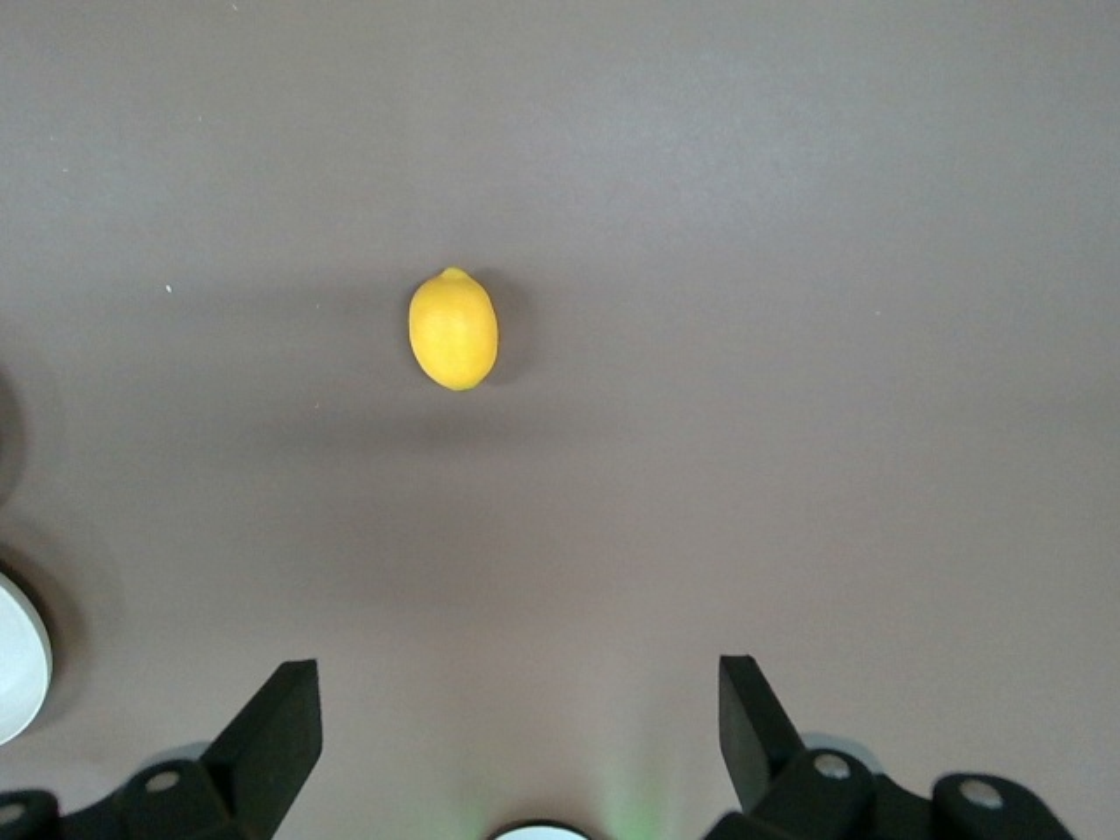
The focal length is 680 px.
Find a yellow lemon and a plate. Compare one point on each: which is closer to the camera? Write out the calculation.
Yellow lemon: pixel (452, 322), depth ~ 48.5 cm
Plate: pixel (32, 664), depth ~ 60.9 cm
Depths: 48.5 < 60.9
Answer: yellow lemon
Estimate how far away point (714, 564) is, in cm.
60.3
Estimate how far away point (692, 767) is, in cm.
67.2
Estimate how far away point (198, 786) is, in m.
0.10
